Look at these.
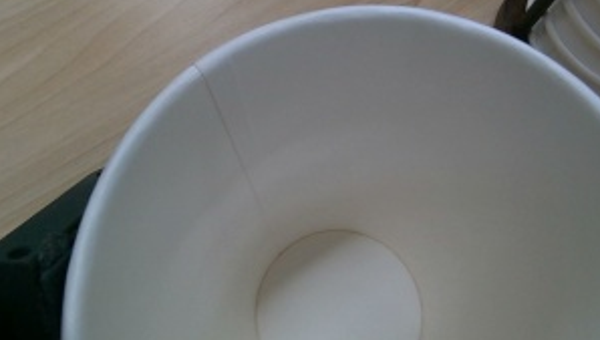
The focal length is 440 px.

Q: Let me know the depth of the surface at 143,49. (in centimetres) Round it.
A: 20
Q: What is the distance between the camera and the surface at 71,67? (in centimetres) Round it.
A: 20
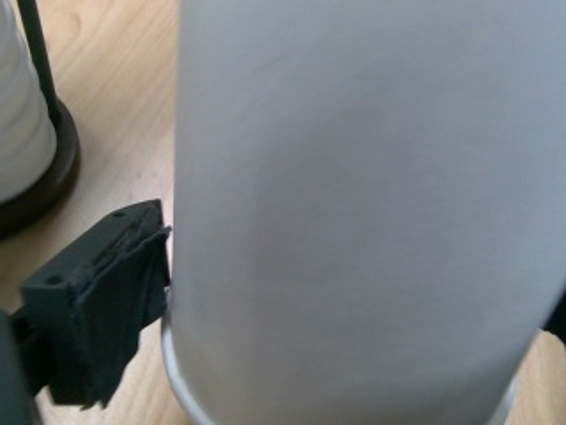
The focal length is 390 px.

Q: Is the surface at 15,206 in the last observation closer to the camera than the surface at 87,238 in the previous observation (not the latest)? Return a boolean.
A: false
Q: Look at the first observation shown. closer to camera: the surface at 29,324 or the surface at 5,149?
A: surface at 29,324
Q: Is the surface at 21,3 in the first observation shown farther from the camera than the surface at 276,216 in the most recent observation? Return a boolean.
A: true
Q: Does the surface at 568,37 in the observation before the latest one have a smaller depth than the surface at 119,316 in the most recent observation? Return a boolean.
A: false
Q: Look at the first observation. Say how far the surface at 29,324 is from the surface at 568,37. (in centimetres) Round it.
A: 20
